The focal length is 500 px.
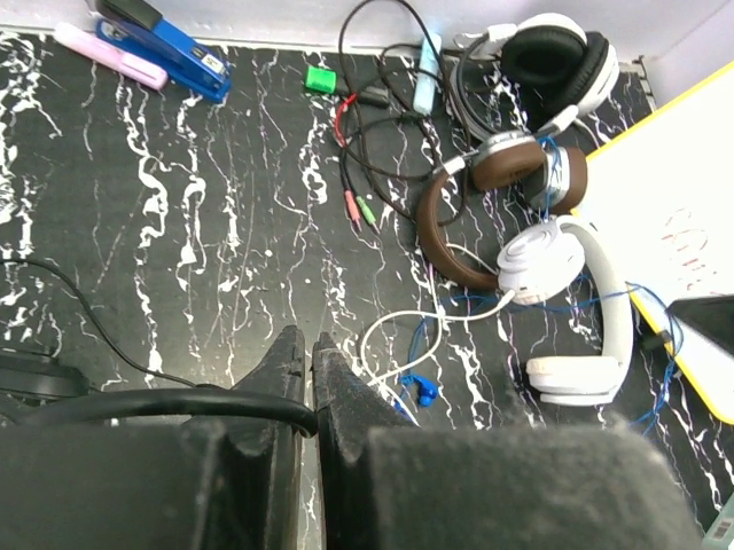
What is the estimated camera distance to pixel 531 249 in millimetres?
503

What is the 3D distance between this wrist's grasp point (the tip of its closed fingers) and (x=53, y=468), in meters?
0.12

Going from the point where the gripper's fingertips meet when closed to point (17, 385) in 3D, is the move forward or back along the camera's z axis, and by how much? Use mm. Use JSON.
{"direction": "forward", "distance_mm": 181}

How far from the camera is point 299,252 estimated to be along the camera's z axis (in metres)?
0.51

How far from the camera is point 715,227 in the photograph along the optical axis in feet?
1.91

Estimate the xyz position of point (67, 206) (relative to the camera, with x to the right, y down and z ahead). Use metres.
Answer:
(-0.285, -0.065, 0.442)

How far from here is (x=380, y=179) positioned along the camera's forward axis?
57.5 centimetres

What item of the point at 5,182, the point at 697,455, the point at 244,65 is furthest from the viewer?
the point at 697,455

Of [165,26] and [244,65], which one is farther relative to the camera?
[244,65]

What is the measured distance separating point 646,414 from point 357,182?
1.413 ft

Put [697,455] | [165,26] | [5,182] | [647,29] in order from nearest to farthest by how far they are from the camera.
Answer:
1. [5,182]
2. [165,26]
3. [697,455]
4. [647,29]

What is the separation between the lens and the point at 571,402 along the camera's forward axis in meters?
0.50

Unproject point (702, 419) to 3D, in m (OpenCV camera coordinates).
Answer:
(0.403, 0.176, 0.636)

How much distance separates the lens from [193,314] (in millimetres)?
456

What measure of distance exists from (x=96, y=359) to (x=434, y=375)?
0.33m

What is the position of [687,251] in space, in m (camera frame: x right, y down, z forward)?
(0.360, -0.026, 0.596)

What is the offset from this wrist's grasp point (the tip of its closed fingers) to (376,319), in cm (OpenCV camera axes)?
(2.7, 2.7, 37.5)

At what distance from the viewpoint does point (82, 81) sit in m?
0.48

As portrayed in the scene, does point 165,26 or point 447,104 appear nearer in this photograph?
point 165,26

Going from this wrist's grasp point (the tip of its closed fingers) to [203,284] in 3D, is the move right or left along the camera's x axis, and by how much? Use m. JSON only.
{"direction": "left", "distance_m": 0.141}

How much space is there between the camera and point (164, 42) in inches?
18.98

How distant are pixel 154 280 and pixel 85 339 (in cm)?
8.0

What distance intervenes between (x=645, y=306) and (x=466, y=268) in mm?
237

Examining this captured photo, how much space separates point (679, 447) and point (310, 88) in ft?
1.97

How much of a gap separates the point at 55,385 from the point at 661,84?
36.48 inches

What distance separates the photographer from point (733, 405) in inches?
23.71
